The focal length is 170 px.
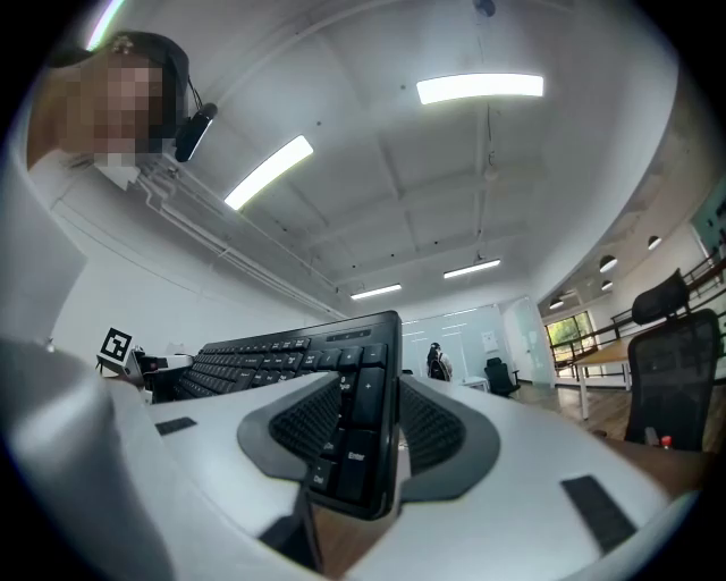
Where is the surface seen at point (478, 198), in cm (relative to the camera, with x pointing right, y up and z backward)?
(202.0, 167.7, -253.8)

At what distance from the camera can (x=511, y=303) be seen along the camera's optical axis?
11.546 ft

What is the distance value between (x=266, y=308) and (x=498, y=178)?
4.845m

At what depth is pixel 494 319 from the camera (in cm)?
345.7

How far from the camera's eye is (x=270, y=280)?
112.50 inches

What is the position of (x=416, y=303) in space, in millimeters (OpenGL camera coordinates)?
(1357, -341, -4455)

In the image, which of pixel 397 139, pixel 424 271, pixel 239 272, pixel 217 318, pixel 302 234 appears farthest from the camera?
pixel 424 271

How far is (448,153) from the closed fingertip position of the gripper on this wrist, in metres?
2.980

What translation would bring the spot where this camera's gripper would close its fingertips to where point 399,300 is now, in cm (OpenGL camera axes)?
(94.6, -20.7, -458.3)

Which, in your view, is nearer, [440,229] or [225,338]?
[225,338]

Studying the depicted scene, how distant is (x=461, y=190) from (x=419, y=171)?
0.737 m

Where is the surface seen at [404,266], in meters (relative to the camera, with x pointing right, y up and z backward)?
(0.961, 0.621, -4.204)

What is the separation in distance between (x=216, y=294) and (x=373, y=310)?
3.782 metres

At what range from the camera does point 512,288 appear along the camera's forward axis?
3514 mm

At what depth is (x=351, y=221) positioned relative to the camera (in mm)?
2932

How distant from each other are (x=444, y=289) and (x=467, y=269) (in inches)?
50.53

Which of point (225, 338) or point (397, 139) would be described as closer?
point (397, 139)

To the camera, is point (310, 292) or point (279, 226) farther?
point (310, 292)

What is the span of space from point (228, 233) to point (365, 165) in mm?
2481

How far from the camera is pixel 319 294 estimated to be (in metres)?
4.414

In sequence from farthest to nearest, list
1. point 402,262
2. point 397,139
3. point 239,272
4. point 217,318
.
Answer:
point 402,262
point 239,272
point 217,318
point 397,139

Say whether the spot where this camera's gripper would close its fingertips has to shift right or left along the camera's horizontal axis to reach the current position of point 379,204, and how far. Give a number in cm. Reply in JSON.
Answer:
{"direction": "right", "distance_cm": 23.8}

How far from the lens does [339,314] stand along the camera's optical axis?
4580 mm

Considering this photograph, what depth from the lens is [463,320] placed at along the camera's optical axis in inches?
147.87

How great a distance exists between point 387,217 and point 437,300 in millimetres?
2559

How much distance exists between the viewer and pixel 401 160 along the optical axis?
2.070 meters

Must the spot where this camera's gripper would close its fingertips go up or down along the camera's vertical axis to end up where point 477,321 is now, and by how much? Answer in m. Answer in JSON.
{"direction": "down", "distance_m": 0.679}
